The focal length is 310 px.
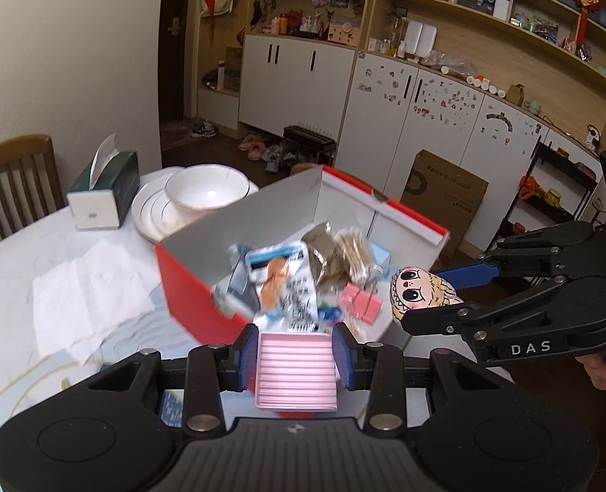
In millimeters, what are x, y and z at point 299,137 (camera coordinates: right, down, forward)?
(-22, -758, 2079)

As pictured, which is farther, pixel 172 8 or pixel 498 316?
pixel 172 8

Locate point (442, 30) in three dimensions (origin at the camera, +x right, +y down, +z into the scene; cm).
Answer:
(90.5, -140.4, 150.7)

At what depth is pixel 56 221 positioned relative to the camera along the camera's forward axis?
42.4cm

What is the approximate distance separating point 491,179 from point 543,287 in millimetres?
1738

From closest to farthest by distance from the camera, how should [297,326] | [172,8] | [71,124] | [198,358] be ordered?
[198,358], [297,326], [71,124], [172,8]

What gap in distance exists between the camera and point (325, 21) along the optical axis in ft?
6.39

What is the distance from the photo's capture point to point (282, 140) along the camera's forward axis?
2.38 meters

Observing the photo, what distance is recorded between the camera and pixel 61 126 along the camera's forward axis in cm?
81.0

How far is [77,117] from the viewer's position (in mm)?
845

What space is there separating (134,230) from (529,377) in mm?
1737

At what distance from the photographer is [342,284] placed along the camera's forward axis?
39.5cm

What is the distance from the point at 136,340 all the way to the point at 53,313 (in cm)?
13.1

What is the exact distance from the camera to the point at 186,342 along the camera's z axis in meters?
0.32

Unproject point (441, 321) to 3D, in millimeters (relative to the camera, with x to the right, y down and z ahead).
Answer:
(86, 46, 177)

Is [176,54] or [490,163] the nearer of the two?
[490,163]

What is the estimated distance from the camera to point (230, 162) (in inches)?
91.22

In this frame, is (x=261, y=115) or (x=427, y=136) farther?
(x=261, y=115)

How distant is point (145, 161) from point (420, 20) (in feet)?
6.20

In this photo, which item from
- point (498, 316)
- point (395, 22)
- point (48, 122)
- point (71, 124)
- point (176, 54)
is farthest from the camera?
point (176, 54)

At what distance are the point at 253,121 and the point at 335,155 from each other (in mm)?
814

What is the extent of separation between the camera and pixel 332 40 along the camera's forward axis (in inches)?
72.52

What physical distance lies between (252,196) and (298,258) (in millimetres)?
93
